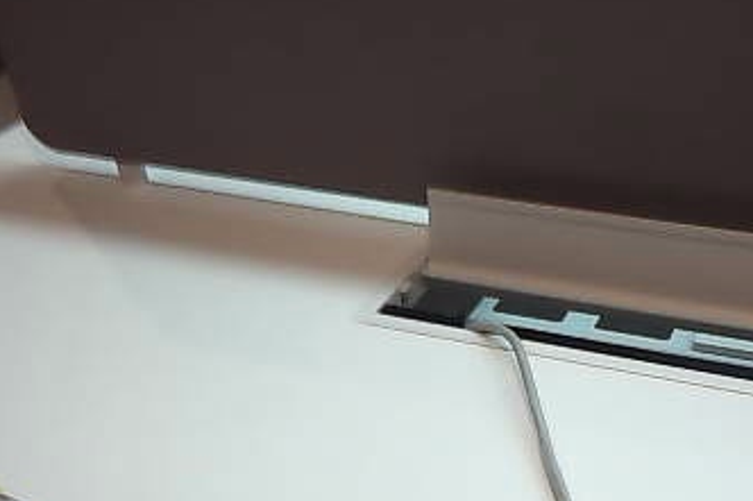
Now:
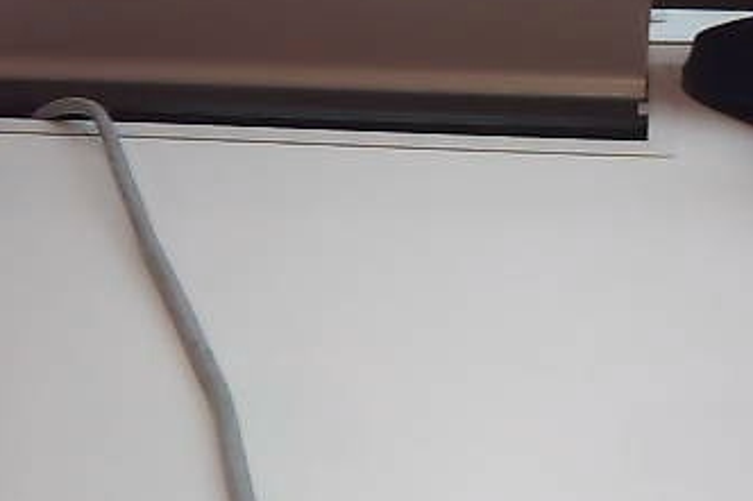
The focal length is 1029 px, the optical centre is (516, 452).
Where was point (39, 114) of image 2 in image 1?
[470, 325]
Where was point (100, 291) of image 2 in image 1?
[517, 492]
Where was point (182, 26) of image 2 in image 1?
[572, 258]
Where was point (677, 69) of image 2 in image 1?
out of view
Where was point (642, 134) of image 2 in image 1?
out of view
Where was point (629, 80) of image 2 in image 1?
out of view
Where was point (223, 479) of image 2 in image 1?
out of view
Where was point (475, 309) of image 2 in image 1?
out of view
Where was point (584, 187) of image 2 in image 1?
out of view
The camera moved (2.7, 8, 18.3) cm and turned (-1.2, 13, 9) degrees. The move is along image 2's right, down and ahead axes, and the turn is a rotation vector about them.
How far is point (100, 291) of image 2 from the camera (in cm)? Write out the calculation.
Same point in image 1: (517, 492)
Lens distortion: small
With the camera's turn undone = (517, 492) rotated by (1.2, -13, -9) degrees = (285, 489)
Shift in y = 489 - 291 = 198 px
Pixels from centre = 489 - 452 = 37 px
Depth = (focal length * move down - pixels from centre * move ahead) / shift = (1029 * 8 - 37 * 18.3) / 198 = (8232 - 677.1) / 198 = 7554.9 / 198 = 38.2 cm
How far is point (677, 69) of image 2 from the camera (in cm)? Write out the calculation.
Same point in image 1: out of view, so can't triangulate
Depth by eye ~ 56.6 cm
